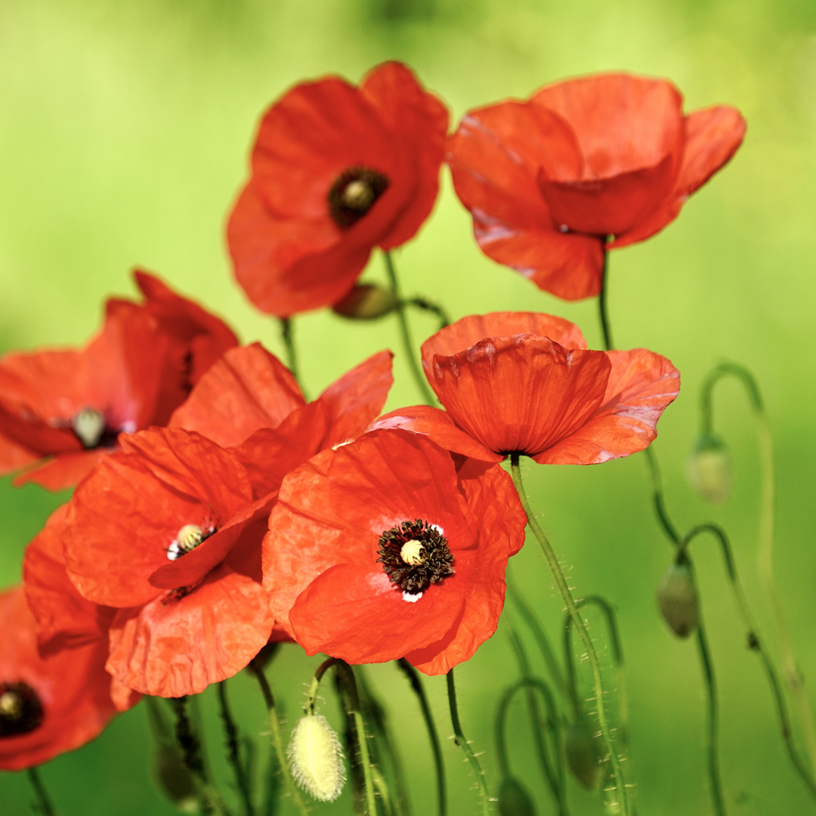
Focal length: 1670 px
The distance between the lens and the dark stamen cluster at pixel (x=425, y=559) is 412mm.
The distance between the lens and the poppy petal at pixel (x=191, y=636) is 411mm.
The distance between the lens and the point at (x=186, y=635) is 412mm.
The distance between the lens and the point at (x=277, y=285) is 541mm.
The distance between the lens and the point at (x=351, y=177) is 556mm.
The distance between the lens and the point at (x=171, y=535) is 439mm.
